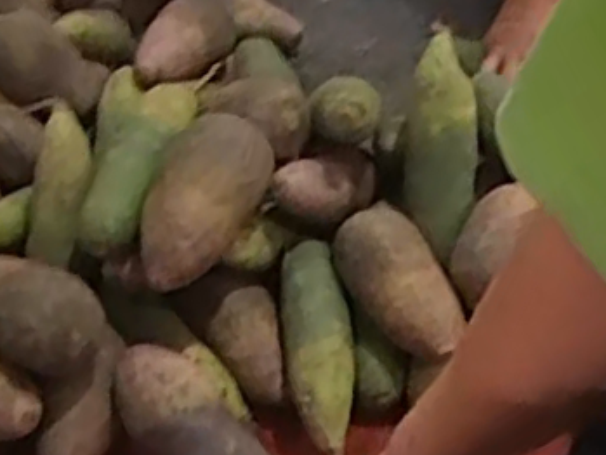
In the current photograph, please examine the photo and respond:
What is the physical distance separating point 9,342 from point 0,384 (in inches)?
1.27

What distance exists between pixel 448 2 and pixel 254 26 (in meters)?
0.302

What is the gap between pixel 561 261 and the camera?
421 mm

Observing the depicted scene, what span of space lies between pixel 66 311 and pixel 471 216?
1.082 feet

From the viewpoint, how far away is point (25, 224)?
2.838 feet

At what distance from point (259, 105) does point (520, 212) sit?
0.766 ft

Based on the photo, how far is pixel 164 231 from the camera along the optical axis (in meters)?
0.753

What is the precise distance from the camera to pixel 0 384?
730 mm

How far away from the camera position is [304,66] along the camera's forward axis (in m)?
1.241

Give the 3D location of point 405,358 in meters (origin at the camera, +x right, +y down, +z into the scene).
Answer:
(0.080, 0.103, 0.826)

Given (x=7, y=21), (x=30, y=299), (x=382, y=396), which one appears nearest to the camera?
(x=30, y=299)

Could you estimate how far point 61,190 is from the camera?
0.836m

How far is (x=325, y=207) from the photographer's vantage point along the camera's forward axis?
33.99 inches

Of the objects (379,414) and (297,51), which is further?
(297,51)

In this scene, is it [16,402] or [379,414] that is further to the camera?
[379,414]

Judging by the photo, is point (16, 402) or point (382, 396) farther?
point (382, 396)

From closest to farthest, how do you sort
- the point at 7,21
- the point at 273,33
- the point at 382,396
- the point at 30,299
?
the point at 30,299 → the point at 382,396 → the point at 7,21 → the point at 273,33

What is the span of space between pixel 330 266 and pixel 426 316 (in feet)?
0.310

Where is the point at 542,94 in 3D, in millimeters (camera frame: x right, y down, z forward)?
(82, -46, 368)

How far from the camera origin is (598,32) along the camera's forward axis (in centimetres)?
33.6

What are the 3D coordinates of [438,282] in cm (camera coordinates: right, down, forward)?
(10.3, 4.2, 80.3)

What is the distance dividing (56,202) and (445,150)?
1.051 feet

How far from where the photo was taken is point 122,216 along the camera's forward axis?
79.9 centimetres
